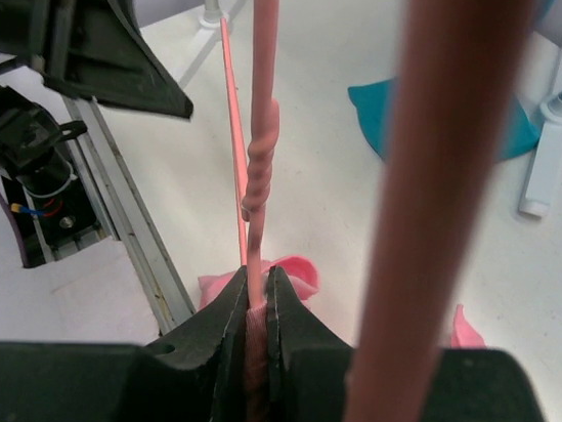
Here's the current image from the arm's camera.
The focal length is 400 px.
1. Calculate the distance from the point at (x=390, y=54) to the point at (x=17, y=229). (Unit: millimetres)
about 621 millimetres
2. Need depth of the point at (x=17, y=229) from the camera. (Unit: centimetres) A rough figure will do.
about 52 centimetres
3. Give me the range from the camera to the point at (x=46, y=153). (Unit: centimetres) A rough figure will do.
about 49 centimetres
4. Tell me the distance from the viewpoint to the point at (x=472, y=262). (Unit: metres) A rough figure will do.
about 0.47 metres
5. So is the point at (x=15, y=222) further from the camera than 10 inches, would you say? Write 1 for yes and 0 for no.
1
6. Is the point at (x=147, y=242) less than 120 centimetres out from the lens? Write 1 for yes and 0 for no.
1
